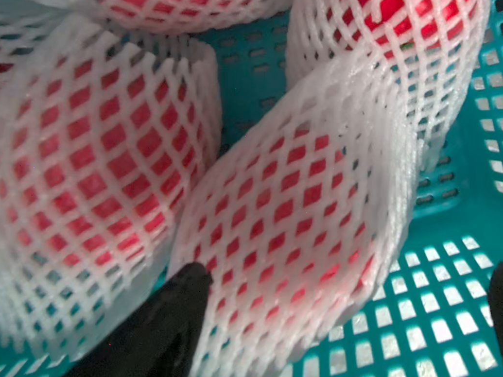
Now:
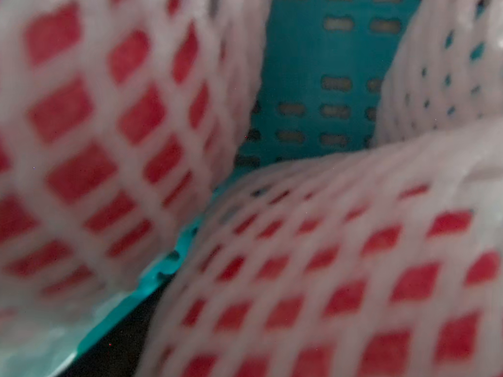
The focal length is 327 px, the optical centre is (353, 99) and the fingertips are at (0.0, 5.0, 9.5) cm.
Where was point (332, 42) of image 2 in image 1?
[260, 79]
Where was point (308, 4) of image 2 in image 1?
[241, 63]
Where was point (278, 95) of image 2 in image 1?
[235, 118]
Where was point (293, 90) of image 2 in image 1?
[244, 113]
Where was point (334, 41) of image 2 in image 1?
[260, 78]
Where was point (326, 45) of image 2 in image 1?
[257, 81]
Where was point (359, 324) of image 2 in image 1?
[277, 176]
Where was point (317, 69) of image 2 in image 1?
[255, 97]
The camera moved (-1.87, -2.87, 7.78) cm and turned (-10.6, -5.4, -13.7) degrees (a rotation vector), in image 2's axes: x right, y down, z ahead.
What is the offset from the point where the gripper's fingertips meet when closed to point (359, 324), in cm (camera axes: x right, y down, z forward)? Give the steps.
Match in image 1: (277, 176)
Lens distortion: small
With the camera's turn undone = (277, 176) rotated by (10.6, 5.4, 13.7) degrees = (302, 98)
Shift in y = 98 - 324 = -226 px
Pixels from centre = 98 - 99 = -1 px
Depth = (focal length * move down - pixels from centre * move ahead) / shift = (327 * (-2.87) - (-1) * 7.78) / (-226) = (-938.49 - (-7.78)) / (-226) = -930.71 / (-226) = 4.1 cm
Right of the camera = (x - centre x) * depth / focal length = (359 - 353) * 4.1 / 327 = 0.1 cm
Down from the camera = (y - centre y) * depth / focal length = (324 - 99) * 4.1 / 327 = 2.8 cm
Offset = (right, down, depth) - fingertips = (0.1, 2.8, 4.1) - (0.0, 5.0, 9.5) = (0.1, -2.2, -5.4) cm
Would closing now pinch that exact spot? no
